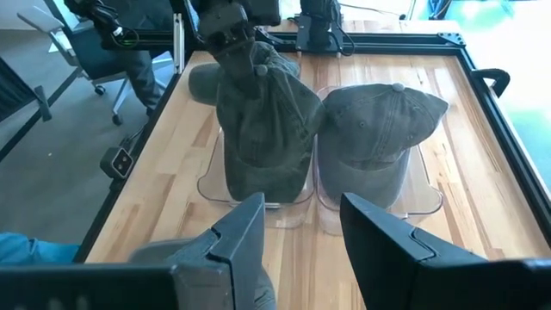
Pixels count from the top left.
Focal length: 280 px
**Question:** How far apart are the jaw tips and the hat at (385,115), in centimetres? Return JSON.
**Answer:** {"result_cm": 31.3}

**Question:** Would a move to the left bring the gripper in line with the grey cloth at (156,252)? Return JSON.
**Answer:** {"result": true}

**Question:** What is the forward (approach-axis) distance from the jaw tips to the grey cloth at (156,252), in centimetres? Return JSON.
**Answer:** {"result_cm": 23.0}

